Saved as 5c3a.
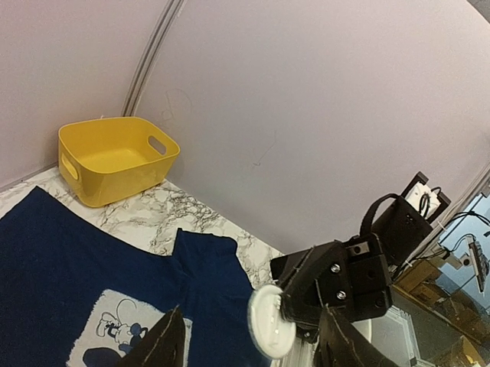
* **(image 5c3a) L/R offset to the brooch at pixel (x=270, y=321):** 9 mm to the right.
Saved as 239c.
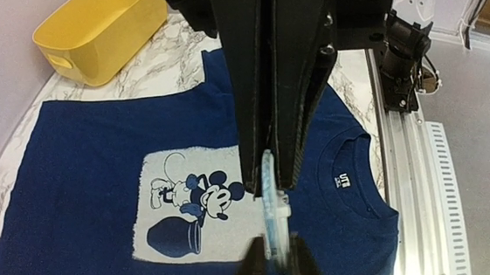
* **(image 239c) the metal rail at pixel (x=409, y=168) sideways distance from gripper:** 212 mm to the right.
